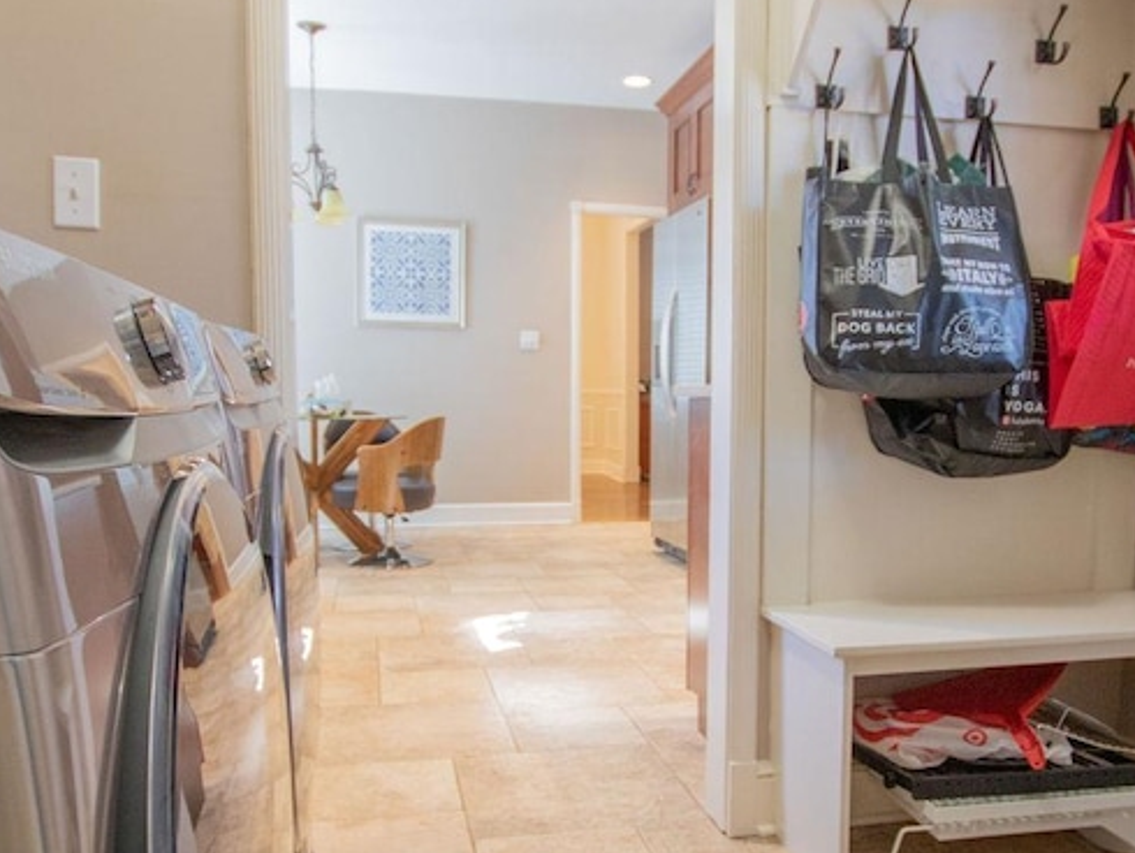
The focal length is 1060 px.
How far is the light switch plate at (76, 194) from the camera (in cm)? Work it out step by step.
Endpoints: (77, 157), (77, 232)
True size ~ 12.9 cm
Size in pixels = 232 - 157 = 75 px
Depth = focal length * true size / size in pixels = 1060 * 12.9 / 75 = 182.3 cm
